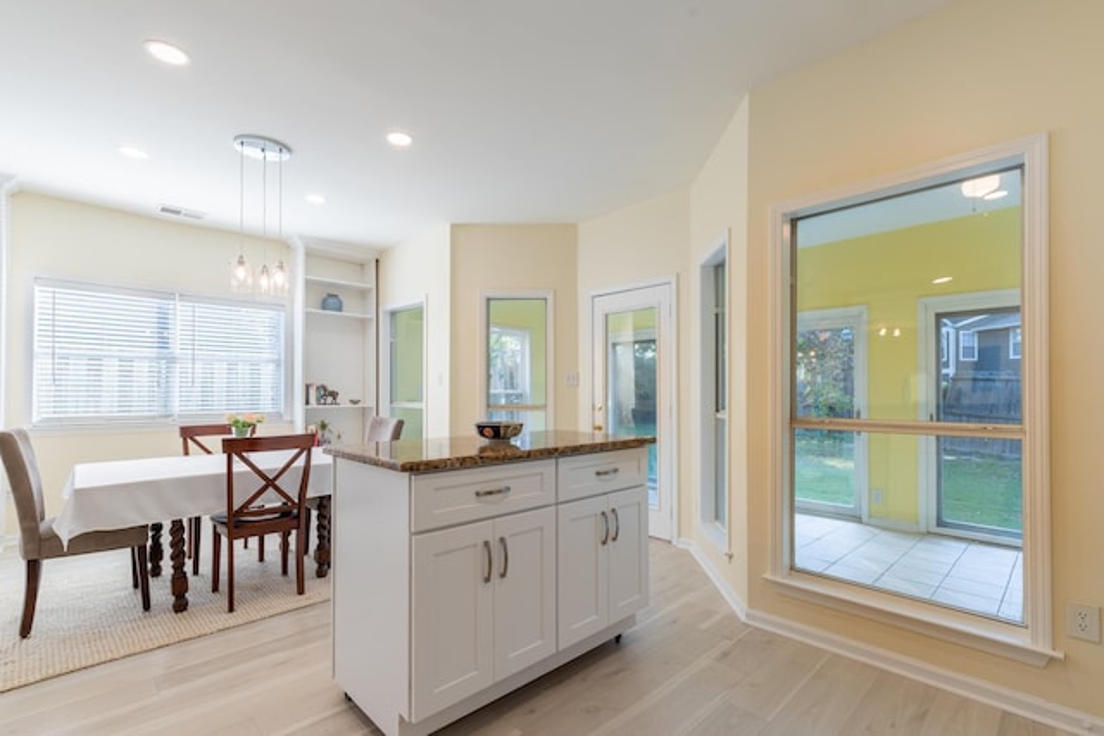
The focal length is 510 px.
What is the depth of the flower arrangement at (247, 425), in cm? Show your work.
Endpoints: (227, 420), (264, 418)
Physical span ≈ 26.5 cm
Apparent span = √((264 − 227)² + (420 − 418)²) = 37 px
Distance from the camera = focal length × physical span / apparent span = 510 × 26.5 / 37 = 365.3 cm
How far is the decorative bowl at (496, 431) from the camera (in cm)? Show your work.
Endpoints: (476, 430), (523, 430)
Physical span ≈ 21.4 cm
Apparent span = 523 − 476 = 47 px
Distance from the camera = focal length × physical span / apparent span = 510 × 21.4 / 47 = 232.2 cm
